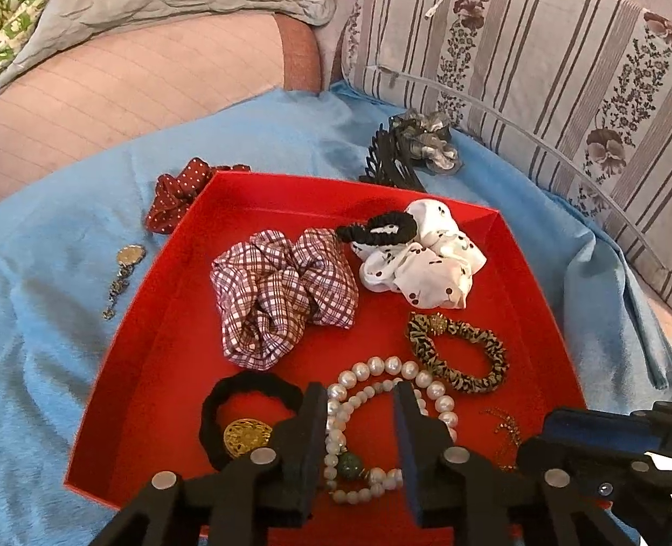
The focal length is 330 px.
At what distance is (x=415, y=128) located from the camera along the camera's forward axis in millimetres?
358

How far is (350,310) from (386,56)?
20.28 inches

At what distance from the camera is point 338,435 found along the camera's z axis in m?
0.135

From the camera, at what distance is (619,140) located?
261 millimetres

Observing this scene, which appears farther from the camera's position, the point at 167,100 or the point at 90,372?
the point at 167,100

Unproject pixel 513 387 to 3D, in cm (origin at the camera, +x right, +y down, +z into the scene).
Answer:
(10.5, 6.6, 16.6)

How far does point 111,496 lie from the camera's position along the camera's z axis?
10.0 centimetres

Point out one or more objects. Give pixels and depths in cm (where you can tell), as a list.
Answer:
- black comb (389, 161): 30.6 cm
- silver charm (123, 275): 21.1 cm
- blue blanket (13, 377)
- plaid scrunchie (282, 296): 16.0 cm

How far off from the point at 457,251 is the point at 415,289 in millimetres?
46

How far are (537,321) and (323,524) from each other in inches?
6.70

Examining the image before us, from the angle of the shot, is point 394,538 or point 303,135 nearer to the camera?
point 394,538

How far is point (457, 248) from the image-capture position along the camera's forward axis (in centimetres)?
20.2

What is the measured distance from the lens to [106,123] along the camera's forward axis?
1.262 feet

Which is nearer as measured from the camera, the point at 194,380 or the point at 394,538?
the point at 394,538

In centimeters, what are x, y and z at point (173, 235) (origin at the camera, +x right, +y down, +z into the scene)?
(-9.9, -2.4, 18.4)

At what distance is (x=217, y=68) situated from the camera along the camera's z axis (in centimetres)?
46.0

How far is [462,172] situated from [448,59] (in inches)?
8.37

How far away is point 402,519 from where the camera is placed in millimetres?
112
